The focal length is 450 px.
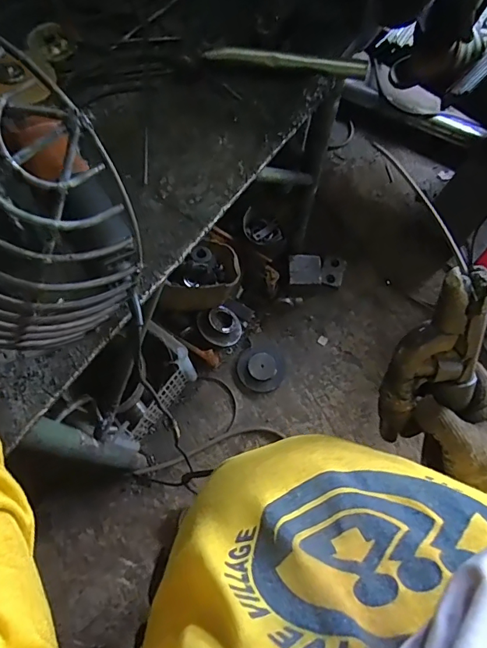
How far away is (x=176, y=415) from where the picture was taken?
1315mm

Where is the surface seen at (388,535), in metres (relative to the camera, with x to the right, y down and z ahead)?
(0.079, 0.115, 0.243)

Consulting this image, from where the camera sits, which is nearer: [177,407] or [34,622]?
[34,622]

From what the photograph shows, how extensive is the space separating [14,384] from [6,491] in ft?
0.546

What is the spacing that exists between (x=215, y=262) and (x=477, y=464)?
39.52 inches

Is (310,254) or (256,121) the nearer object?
(256,121)

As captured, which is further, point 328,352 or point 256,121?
point 328,352

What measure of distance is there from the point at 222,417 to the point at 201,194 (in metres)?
0.905

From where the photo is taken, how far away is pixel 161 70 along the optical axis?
0.604m

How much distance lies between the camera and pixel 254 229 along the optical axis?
1.437m

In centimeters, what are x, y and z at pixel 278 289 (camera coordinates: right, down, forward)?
(11.0, -10.8, 140.0)

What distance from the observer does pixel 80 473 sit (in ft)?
4.181

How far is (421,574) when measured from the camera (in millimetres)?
214

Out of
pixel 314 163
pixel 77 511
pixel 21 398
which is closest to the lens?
pixel 21 398

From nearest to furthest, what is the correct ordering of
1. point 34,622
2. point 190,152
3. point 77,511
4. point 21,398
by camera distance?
point 34,622
point 21,398
point 190,152
point 77,511

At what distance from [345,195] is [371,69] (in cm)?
50.8

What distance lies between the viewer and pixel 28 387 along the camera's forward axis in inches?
17.97

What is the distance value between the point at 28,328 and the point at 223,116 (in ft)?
1.280

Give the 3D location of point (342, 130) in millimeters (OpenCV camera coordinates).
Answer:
(365, -713, 1644)

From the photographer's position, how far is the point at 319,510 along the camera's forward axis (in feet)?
0.917

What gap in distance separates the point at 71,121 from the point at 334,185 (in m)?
1.384

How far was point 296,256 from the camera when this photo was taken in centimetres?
139.5

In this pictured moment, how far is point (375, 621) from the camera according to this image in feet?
0.639
